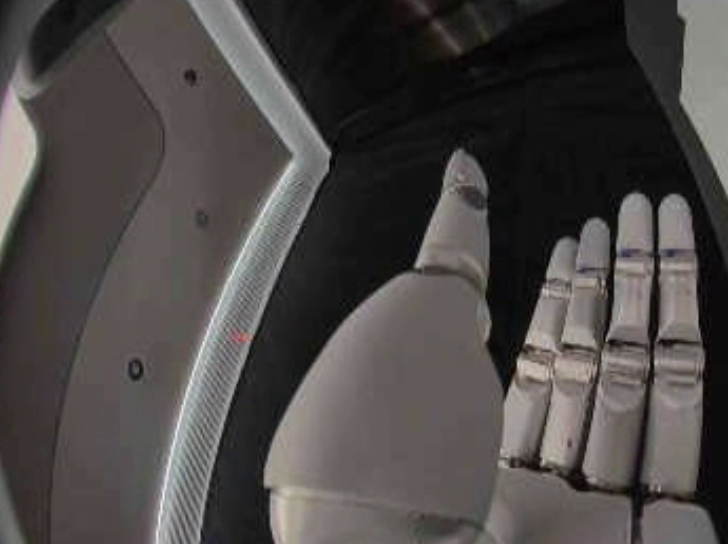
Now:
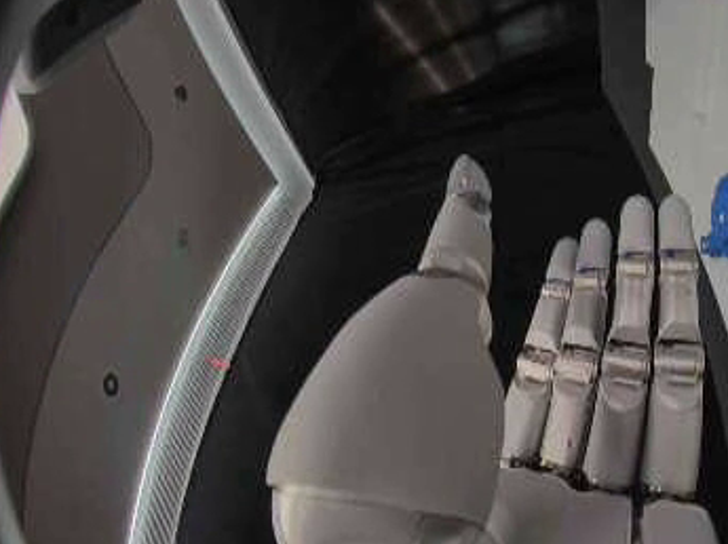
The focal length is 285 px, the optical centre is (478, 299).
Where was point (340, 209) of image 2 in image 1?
[357, 179]
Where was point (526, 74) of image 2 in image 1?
[545, 33]
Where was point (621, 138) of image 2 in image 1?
[645, 97]
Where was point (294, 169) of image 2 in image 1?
[309, 141]
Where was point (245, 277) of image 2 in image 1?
[264, 252]
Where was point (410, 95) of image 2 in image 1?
[424, 59]
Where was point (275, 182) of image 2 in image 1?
[290, 155]
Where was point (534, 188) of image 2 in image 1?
[556, 150]
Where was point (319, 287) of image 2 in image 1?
[338, 258]
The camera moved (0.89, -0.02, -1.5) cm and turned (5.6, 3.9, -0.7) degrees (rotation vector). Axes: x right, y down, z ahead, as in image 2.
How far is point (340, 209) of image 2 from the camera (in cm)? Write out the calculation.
In image 1: (357, 179)
Lens distortion: too large to triangulate
Depth by eye ≈ 136.2 cm
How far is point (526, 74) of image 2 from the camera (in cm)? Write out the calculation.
In image 1: (545, 33)
Lens distortion: too large to triangulate
Depth by eye ≈ 104.7 cm
